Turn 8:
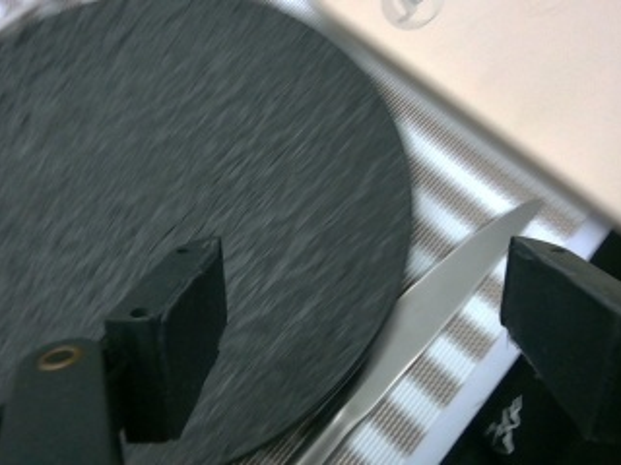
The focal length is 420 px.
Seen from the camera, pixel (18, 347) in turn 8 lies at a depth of 15.9 cm.
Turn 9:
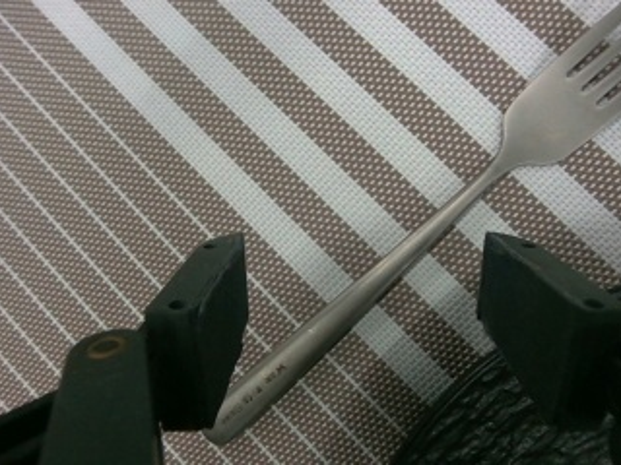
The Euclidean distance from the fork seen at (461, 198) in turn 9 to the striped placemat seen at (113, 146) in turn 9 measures 11.8 cm.
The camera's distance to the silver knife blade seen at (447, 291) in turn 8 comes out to 17.3 cm.
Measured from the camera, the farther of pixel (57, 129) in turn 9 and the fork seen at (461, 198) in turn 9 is pixel (57, 129) in turn 9.
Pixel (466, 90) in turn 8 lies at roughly 20.3 cm from the camera.
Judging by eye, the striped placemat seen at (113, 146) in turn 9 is 15.0 cm from the camera.
